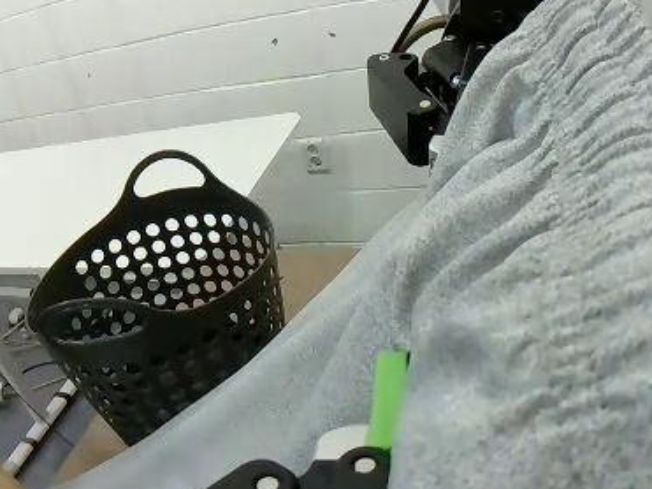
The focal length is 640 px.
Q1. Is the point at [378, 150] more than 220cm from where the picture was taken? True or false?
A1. False

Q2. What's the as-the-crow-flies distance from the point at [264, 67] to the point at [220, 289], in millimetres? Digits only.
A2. 1159

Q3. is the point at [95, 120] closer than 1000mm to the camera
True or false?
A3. False

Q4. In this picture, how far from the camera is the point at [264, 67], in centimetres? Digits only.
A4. 172.4

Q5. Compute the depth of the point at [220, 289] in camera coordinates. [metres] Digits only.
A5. 0.702

